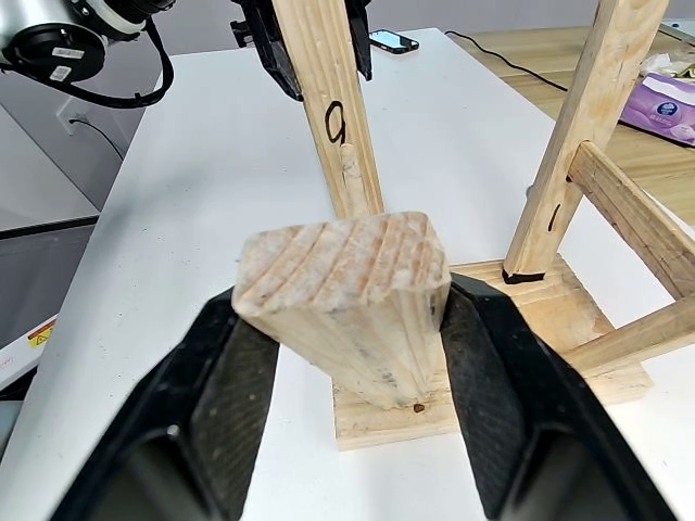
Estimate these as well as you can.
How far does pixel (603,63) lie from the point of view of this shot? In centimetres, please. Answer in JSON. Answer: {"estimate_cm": 16.1}
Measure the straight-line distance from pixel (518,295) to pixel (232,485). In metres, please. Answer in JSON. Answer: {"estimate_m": 0.268}
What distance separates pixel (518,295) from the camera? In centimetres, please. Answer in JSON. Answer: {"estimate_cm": 27.7}
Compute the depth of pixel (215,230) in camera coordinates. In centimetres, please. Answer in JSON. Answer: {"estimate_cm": 40.3}
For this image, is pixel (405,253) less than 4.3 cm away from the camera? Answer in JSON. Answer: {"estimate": false}
